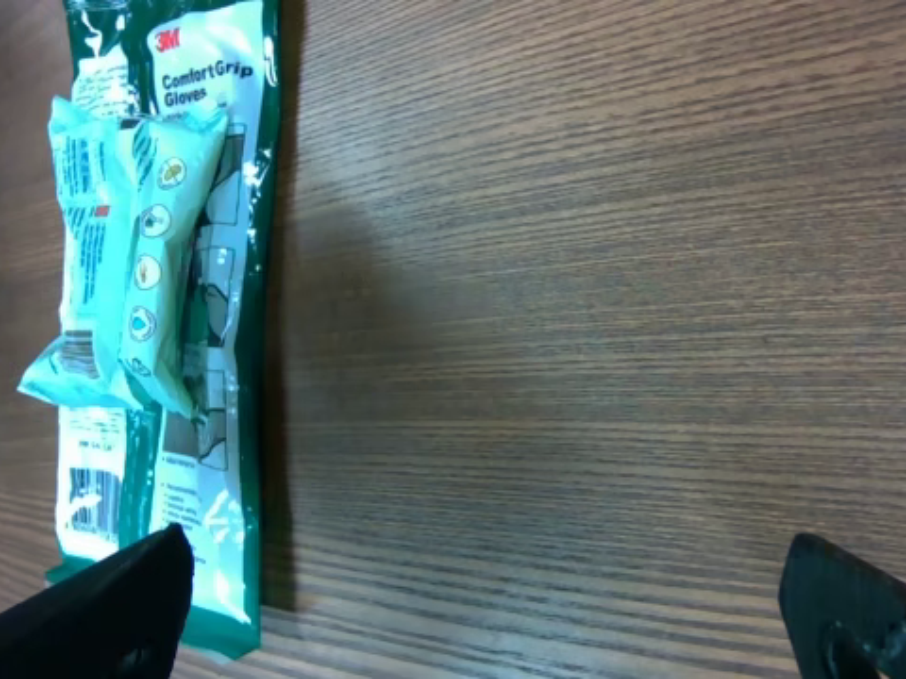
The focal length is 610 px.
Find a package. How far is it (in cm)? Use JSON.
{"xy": [134, 163], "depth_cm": 23.0}
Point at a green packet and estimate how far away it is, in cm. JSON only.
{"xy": [176, 57], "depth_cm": 24.6}
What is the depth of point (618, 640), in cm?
18.3
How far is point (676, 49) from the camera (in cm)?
17.1
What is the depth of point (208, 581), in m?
0.245
